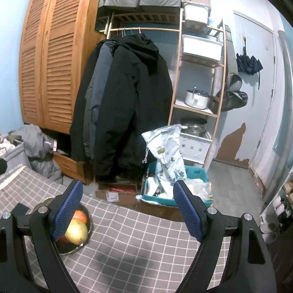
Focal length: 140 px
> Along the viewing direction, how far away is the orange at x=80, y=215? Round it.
36 centimeters
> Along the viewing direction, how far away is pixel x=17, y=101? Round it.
80 centimeters
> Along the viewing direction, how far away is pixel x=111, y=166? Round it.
74 centimeters
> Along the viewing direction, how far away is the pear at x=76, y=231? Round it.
29 centimeters
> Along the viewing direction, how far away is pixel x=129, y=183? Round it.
97 centimeters
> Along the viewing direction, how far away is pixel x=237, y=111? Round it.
135 centimeters
